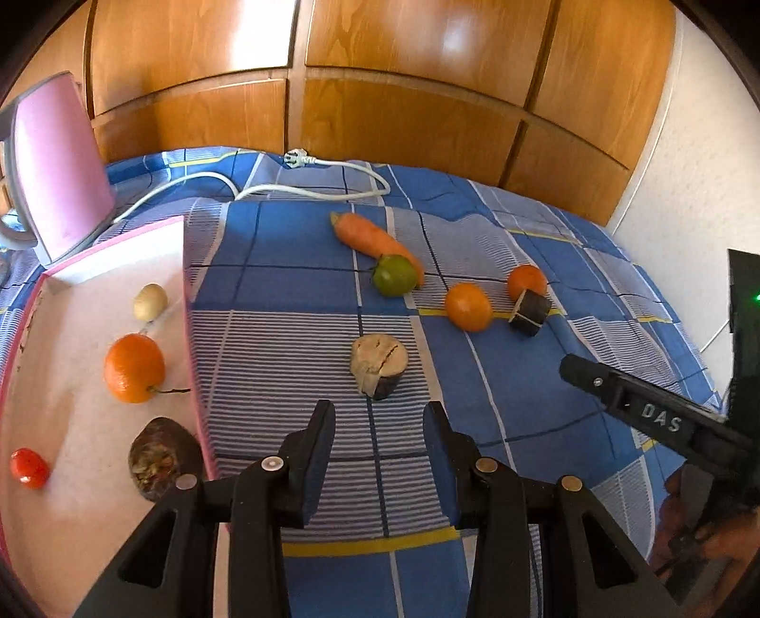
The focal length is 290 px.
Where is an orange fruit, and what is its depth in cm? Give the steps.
Pixel: (468, 305)
Opposite edges: (450, 289), (487, 326)
Span in the image = √((487 - 450)² + (326 - 289)²) = 52 px
True span ≈ 3.9 cm
Depth = focal length × true span / span in the image = 290 × 3.9 / 52 = 21.8 cm
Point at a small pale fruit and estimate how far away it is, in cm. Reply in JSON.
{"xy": [151, 301], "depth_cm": 15.4}
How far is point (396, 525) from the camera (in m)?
0.119
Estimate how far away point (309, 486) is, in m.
0.077
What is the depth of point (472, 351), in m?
0.204
